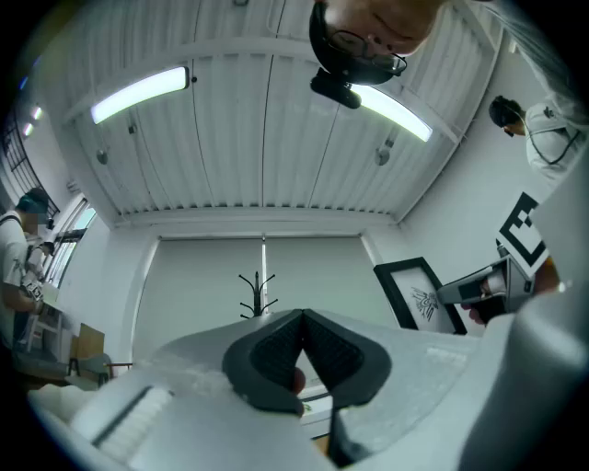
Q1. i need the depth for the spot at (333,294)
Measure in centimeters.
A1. The spot at (333,294) sits about 165.1 centimeters away.

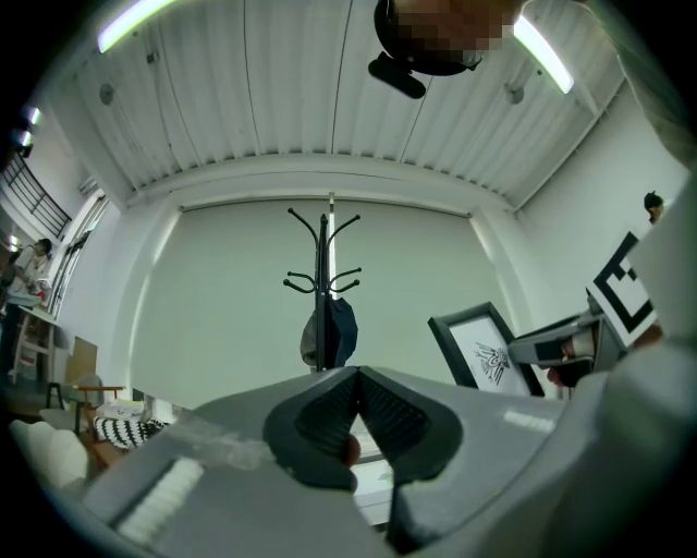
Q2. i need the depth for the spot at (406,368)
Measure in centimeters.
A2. The spot at (406,368) sits about 94.9 centimeters away.

